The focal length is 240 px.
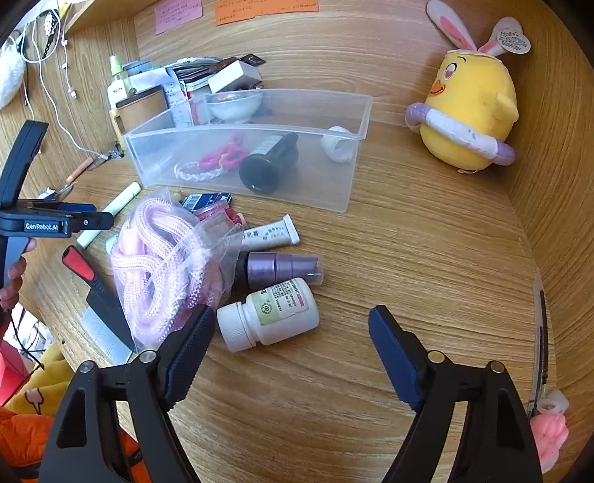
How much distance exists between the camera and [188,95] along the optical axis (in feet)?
1.082

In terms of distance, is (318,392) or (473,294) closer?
(318,392)

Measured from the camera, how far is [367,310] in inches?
5.37

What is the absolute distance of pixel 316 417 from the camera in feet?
0.308

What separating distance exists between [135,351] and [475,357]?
0.216 metres

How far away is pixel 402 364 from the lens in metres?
0.070

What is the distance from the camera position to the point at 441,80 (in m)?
0.202

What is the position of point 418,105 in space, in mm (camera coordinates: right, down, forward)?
(147, -164, 221)

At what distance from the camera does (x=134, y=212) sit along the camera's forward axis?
0.478ft

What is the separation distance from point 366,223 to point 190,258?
139 millimetres

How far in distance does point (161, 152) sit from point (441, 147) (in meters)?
0.320

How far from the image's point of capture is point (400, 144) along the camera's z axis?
30.5 cm

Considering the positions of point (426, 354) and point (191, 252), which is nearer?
point (426, 354)

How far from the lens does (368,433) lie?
85 millimetres

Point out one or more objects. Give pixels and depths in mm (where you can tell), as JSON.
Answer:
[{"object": "yellow plush chick", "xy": [466, 106], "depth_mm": 177}, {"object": "clear plastic bin", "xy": [238, 128]}, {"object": "black bottle", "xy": [268, 163], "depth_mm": 183}, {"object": "purple spray bottle", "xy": [279, 268], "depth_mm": 136}, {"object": "white pill bottle", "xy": [272, 315], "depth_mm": 108}, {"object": "white tube", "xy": [272, 233], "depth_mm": 172}]

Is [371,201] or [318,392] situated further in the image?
[371,201]

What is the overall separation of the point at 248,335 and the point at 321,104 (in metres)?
0.281

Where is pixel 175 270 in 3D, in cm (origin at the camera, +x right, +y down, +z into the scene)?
(-6.2, 1.4, 10.7)
